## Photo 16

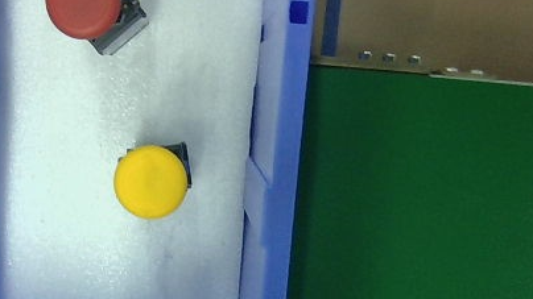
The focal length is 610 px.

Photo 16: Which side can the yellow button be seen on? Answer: Left
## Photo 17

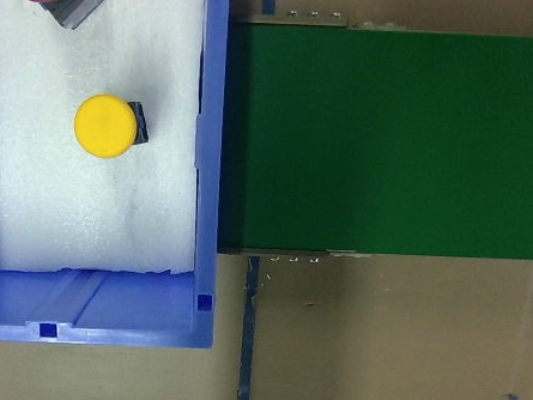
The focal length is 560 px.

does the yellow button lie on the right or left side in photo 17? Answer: Left
